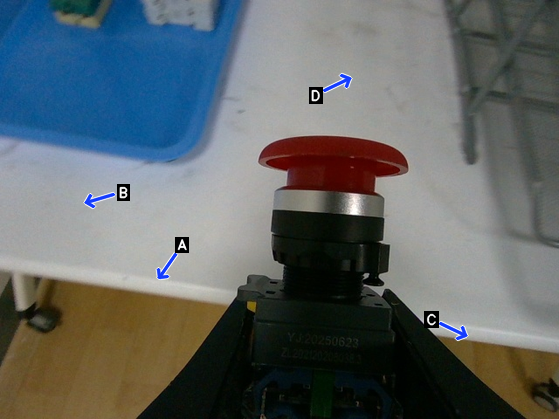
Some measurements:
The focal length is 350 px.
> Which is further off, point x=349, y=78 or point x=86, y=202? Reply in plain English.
Point x=349, y=78, it's more distant.
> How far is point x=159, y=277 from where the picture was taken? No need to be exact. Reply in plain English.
The depth is 28 centimetres.
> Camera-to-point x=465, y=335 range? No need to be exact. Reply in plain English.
It's 29 centimetres away.
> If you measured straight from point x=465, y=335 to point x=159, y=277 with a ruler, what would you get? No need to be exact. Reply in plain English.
Just about 26 centimetres.
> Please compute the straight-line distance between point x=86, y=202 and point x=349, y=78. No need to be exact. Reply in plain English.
About 30 centimetres.
